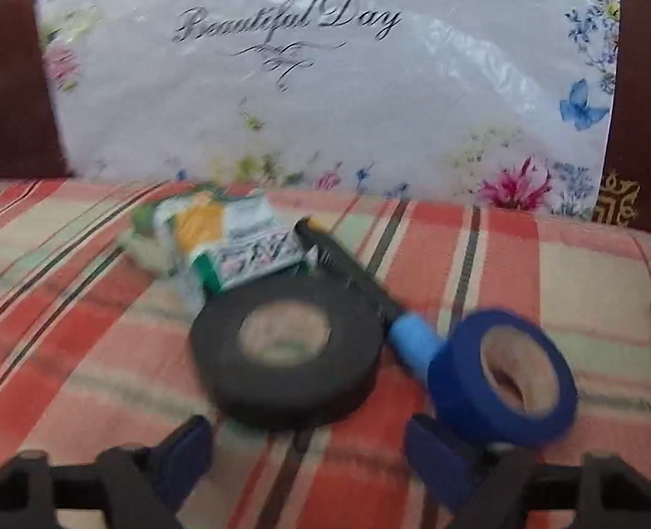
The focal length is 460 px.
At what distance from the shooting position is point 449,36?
26.9 centimetres

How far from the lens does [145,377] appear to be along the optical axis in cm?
17.5

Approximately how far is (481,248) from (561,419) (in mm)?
130

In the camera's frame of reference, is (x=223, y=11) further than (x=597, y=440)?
Yes

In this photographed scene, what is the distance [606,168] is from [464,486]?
280 mm

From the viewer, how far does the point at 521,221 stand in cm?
27.8

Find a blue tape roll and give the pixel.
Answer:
(507, 381)

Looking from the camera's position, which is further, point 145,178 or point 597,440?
point 145,178

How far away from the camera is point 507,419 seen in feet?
0.425

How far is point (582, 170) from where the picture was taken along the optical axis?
0.936 ft

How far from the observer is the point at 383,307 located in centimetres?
19.0

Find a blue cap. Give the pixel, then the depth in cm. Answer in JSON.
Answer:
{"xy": [416, 343], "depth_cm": 17.1}

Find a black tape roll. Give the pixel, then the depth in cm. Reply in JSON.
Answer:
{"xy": [286, 363], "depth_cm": 16.0}

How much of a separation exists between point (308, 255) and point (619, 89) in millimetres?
240

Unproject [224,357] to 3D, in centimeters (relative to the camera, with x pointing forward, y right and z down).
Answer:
(16.1, -3.7, 3.3)

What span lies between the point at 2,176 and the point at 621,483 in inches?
23.79

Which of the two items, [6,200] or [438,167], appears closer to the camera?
[438,167]

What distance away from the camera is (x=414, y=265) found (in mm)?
236

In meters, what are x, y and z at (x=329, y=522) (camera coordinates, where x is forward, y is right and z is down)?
(0.122, 0.002, 0.077)

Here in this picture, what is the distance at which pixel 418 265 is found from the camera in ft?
0.775
